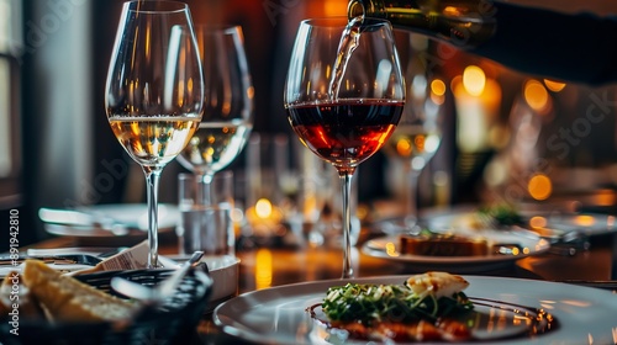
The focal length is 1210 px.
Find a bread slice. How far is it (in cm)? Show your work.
Pixel: (72, 296)
Edges: (24, 276), (126, 318)
Size in pixels = √((126 - 24)² + (318 - 276)²) = 110 px
Real size ≈ 8.3 cm
Distance = focal length × real size / size in pixels = 1210 × 8.3 / 110 = 91.3 cm
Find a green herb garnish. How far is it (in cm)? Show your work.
Pixel: (388, 303)
Edges: (322, 303), (473, 307)
Size in pixels = √((473 - 322)² + (307 - 303)²) = 151 px
Real size ≈ 12.1 cm
Distance = focal length × real size / size in pixels = 1210 × 12.1 / 151 = 97.0 cm
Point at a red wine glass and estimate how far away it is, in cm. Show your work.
Pixel: (343, 96)
Edges: (343, 17), (346, 276)
Size in pixels = √((346 - 343)² + (276 - 17)²) = 259 px
Real size ≈ 25.1 cm
Distance = focal length × real size / size in pixels = 1210 × 25.1 / 259 = 117.3 cm
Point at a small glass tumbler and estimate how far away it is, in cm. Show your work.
Pixel: (206, 215)
Edges: (201, 179), (207, 254)
Size in pixels = √((207 - 201)² + (254 - 179)²) = 75 px
Real size ≈ 8.5 cm
Distance = focal length × real size / size in pixels = 1210 × 8.5 / 75 = 137.1 cm
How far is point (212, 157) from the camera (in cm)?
143.9
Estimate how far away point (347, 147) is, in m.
1.19
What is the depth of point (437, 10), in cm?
135.7
